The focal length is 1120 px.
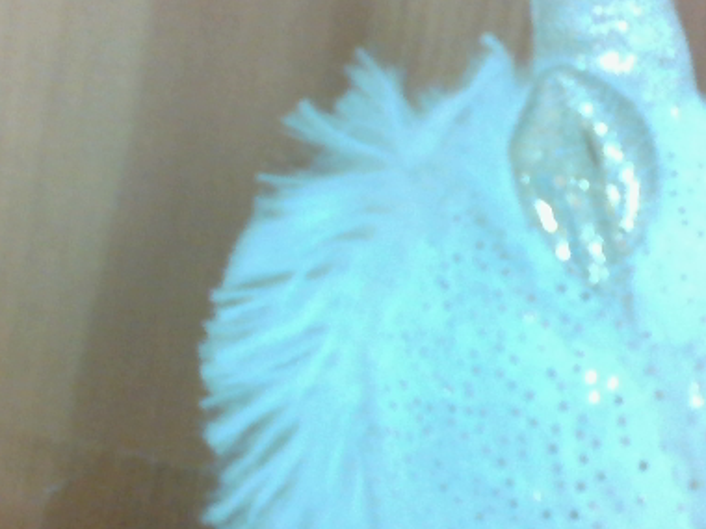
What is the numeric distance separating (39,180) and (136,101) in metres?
0.018

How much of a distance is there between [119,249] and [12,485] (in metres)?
0.037

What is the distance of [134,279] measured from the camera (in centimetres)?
16.3

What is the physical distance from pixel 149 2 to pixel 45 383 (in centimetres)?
5.8

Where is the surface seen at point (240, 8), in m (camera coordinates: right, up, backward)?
(-0.017, 0.038, -0.166)

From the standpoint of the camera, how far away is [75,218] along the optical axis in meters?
0.163

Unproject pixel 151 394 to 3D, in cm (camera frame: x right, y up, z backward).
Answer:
(-2.9, -1.9, -16.1)

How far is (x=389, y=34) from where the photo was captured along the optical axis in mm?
167

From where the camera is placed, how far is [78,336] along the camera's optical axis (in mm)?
162

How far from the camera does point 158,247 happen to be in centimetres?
16.3

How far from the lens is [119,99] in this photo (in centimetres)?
16.4

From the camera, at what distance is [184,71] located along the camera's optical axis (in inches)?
6.49

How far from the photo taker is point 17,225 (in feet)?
0.535

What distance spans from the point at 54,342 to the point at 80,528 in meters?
0.027

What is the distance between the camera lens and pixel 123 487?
0.527 feet

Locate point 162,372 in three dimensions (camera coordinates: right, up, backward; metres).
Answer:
(-0.027, -0.016, -0.162)
